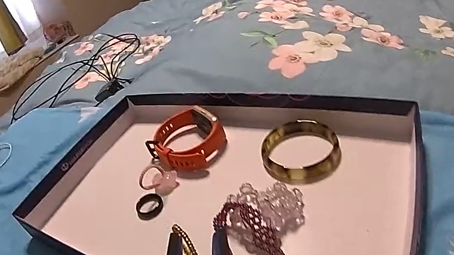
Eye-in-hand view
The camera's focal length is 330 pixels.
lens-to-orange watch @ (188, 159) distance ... 27 centimetres
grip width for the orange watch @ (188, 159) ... 6 centimetres
